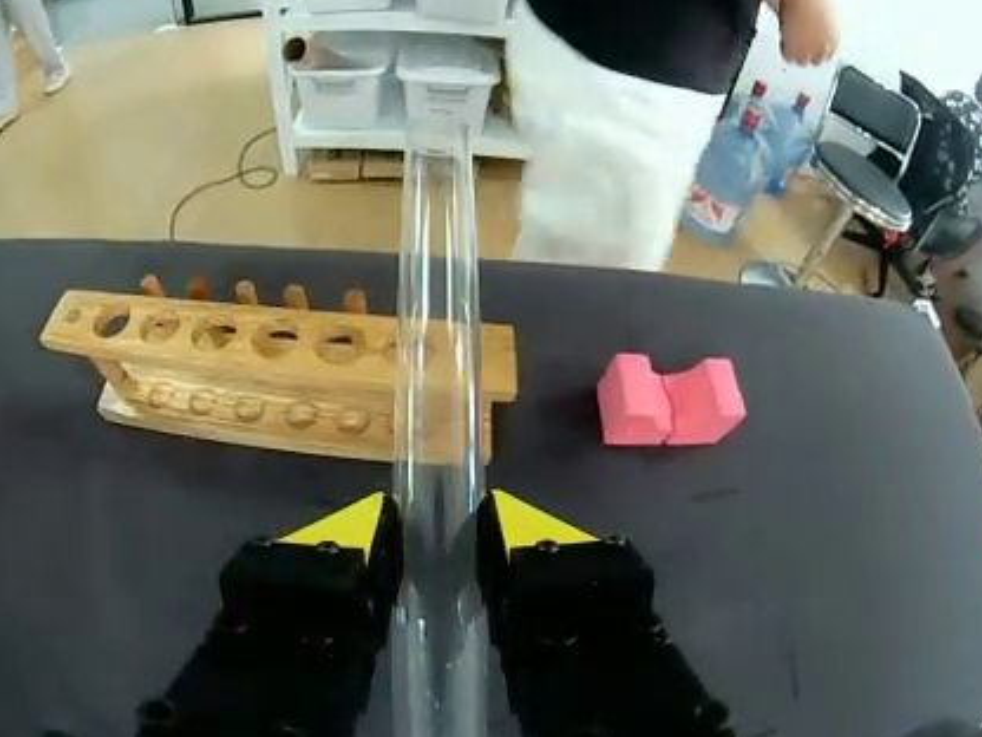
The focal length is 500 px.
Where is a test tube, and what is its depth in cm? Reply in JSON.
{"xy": [440, 646], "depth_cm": 9.1}
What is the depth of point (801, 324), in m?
0.36
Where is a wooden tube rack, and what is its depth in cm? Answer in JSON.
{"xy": [251, 374], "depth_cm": 20.2}
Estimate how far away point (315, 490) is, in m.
0.25
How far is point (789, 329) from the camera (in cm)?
35.7
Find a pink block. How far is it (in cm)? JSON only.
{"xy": [633, 398], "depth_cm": 26.1}
